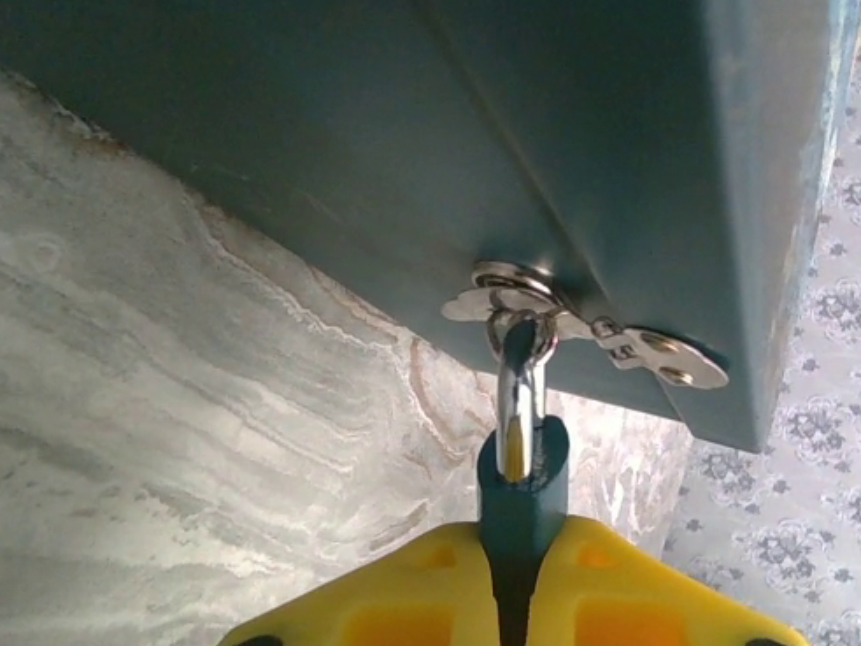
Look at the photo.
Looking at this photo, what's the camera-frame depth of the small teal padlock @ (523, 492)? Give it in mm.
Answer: 80 mm
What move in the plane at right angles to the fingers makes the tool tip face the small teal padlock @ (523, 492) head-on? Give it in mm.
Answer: 1 mm to the right, 18 mm up
